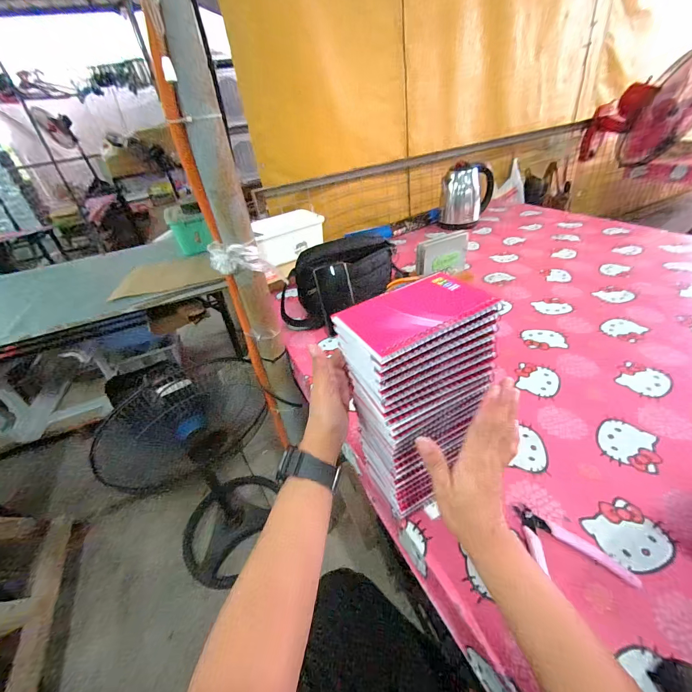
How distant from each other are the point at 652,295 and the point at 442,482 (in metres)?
0.80

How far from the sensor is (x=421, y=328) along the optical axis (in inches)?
10.94

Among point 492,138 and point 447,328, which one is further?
point 492,138

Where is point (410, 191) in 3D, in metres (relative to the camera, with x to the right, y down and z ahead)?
(0.269, -0.647, 1.362)

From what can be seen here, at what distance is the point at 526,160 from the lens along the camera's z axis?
148.9 centimetres

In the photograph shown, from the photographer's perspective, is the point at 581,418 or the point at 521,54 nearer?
the point at 581,418

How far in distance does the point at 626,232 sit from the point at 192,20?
4.145ft

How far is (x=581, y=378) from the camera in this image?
0.58 metres

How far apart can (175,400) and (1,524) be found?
0.64m

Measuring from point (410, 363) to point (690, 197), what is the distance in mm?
2564

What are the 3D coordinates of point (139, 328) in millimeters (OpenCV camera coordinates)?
(-1050, -91, 1650)

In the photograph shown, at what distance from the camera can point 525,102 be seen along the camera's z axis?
142.5 centimetres

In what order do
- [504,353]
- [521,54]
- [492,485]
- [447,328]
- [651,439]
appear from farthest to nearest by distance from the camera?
[521,54]
[504,353]
[651,439]
[492,485]
[447,328]

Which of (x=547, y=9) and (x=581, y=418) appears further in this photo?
(x=547, y=9)

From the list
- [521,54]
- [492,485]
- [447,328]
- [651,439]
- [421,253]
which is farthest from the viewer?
[521,54]

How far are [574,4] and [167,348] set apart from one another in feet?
8.04

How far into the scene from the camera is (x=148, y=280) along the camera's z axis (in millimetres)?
1710

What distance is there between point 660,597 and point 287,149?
53.93 inches

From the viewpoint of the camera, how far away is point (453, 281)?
91.1 cm

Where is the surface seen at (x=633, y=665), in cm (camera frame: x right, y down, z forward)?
(26.6, 29.5, 30.0)

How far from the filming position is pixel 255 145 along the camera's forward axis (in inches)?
44.83

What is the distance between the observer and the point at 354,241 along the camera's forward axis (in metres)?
0.78

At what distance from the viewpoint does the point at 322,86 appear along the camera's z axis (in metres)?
1.05
